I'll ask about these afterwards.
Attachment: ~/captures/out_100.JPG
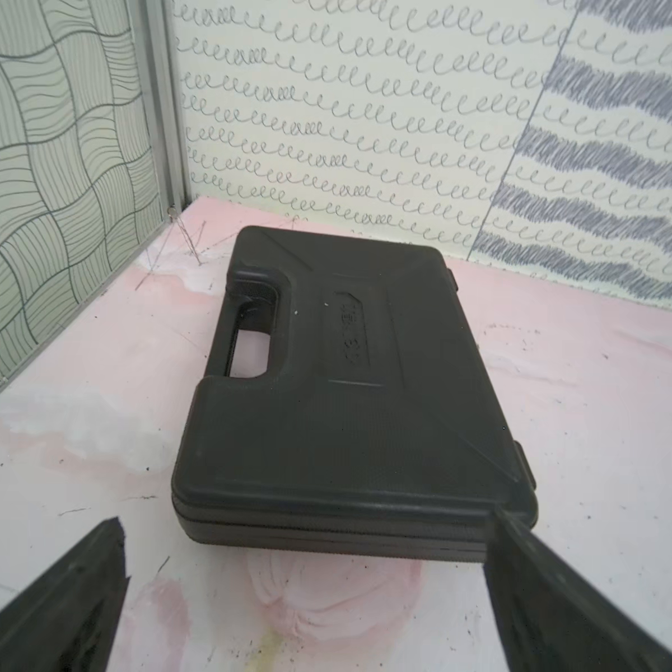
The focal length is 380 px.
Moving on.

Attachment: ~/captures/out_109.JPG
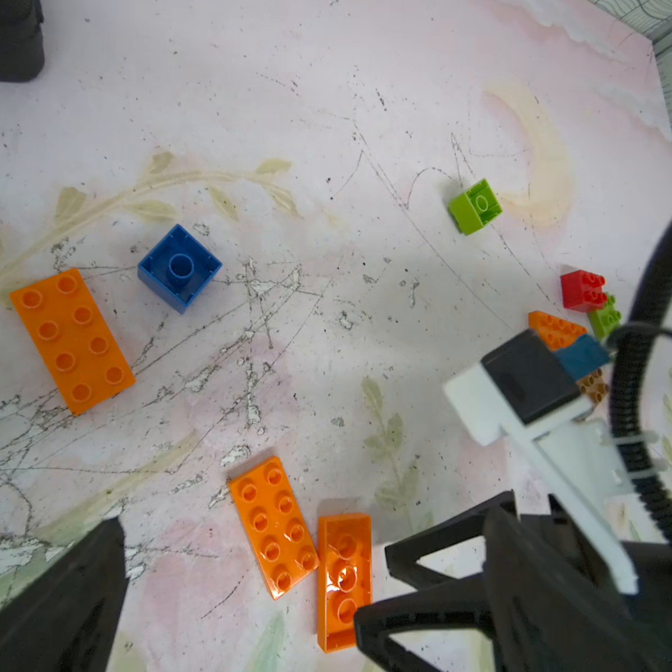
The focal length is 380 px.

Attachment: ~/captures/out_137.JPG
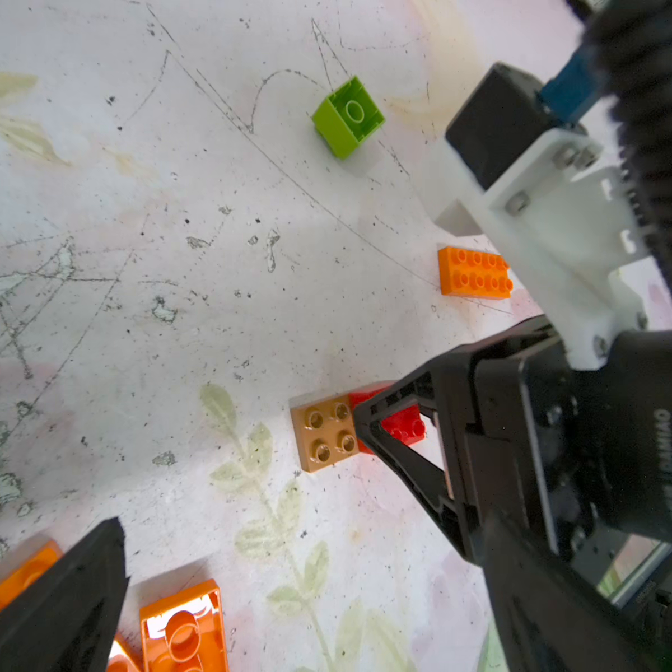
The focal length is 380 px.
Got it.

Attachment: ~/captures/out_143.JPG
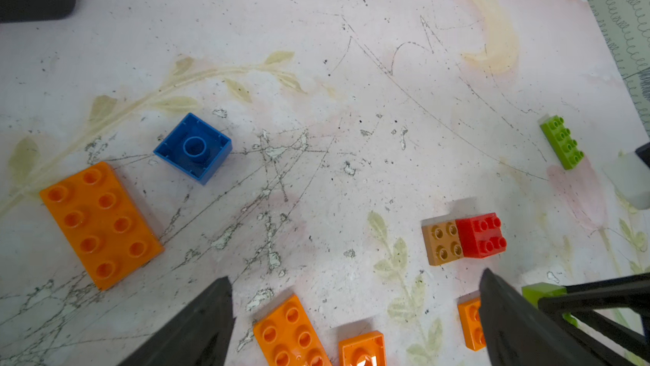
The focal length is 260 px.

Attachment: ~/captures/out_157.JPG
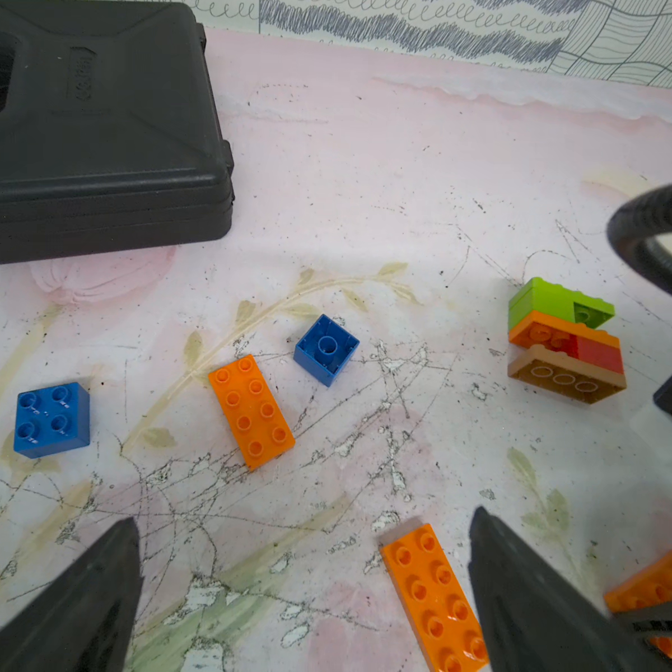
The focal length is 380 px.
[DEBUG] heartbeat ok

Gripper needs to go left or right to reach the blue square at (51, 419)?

Left.

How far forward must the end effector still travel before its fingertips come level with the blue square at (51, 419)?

Approx. 10.0 centimetres.

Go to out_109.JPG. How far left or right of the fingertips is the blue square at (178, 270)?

7.1 centimetres left.

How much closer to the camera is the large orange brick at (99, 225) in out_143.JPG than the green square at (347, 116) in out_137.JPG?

7.8 centimetres.

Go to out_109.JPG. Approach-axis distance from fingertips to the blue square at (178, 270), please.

Approx. 13.9 centimetres.

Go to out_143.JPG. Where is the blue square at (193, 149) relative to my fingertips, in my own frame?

11.2 centimetres left, 0.6 centimetres up, 9.5 centimetres forward.

